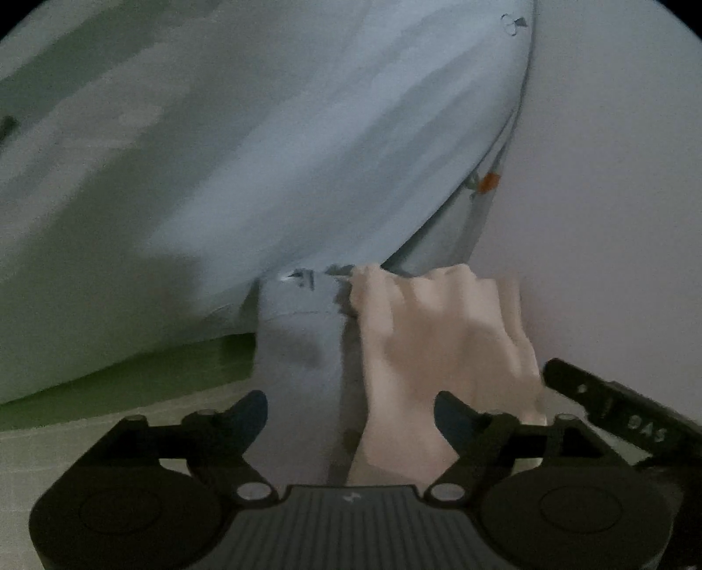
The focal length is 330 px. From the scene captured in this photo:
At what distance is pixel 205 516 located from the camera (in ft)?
0.15

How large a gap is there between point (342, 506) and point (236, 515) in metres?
0.02

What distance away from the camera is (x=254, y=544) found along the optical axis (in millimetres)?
43

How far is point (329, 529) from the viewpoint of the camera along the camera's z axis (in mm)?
48

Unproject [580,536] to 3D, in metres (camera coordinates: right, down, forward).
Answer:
(0.041, 0.040, 0.037)

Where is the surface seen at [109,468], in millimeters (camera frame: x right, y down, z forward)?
(-57, 36, 53)

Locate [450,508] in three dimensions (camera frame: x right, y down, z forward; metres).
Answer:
(0.019, 0.038, 0.054)

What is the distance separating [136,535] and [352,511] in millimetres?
42

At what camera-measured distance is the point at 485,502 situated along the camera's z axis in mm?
52

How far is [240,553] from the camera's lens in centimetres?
4.0

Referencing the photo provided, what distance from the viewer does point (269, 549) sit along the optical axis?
42mm

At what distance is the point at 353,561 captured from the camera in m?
0.04

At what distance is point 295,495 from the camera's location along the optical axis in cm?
5.7

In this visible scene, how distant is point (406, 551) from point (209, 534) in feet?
0.11

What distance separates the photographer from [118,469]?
5.4 centimetres

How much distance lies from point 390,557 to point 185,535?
1.40 inches
